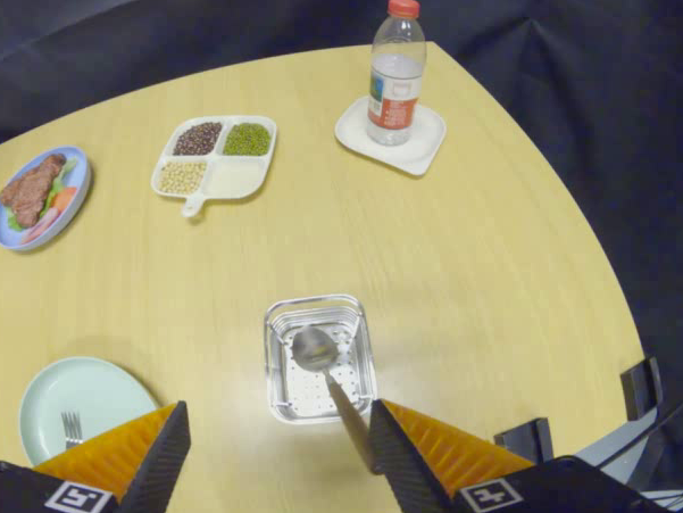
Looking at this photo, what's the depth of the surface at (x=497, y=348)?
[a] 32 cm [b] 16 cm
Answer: [a]
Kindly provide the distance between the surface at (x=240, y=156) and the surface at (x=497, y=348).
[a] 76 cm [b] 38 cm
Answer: [b]
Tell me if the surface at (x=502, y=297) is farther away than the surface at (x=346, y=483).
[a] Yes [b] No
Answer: [a]
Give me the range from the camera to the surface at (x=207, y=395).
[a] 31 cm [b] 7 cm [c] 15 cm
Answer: [a]
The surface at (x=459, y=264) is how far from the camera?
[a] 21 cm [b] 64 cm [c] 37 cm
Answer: [c]
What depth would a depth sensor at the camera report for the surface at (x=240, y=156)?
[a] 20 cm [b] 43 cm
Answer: [b]
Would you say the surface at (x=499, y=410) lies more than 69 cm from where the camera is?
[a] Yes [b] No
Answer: [b]
